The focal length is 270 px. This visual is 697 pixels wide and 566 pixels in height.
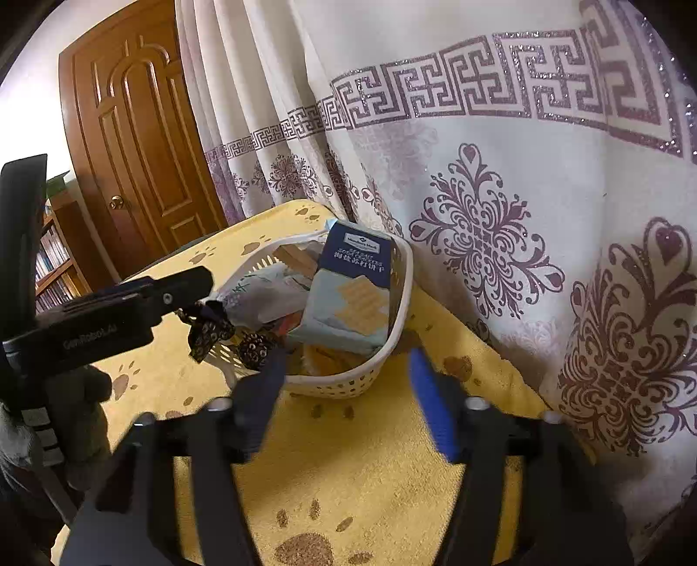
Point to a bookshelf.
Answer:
[52,270]

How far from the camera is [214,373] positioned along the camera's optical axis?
0.789 ft

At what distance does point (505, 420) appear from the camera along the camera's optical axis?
6.4 cm

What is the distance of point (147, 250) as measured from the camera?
1.138m

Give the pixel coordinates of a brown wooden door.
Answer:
[139,130]

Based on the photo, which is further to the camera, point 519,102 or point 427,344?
point 427,344

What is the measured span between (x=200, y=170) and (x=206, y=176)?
0.049m

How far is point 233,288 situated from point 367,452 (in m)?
0.153

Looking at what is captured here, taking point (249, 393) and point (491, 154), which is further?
point (491, 154)

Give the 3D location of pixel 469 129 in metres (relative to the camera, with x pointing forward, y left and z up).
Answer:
(0.138, -0.079, 0.100)

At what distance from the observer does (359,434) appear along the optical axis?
16.9 cm

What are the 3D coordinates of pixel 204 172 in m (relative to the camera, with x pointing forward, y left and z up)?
(1.105, 0.695, 0.558)

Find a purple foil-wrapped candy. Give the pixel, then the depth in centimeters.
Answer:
(217, 330), 15.2 centimeters

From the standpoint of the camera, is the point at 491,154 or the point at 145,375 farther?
the point at 145,375

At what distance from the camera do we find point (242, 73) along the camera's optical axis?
18.08 inches

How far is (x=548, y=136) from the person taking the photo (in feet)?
0.287

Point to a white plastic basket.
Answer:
(348,383)

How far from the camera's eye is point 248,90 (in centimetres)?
49.0

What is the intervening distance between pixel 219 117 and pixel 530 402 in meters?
0.897

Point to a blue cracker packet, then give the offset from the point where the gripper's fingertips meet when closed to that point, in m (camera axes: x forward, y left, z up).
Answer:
[357, 278], offset (0.057, -0.007, 0.041)

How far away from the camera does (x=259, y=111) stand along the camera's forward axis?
20.87 inches

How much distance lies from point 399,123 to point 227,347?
0.693 feet
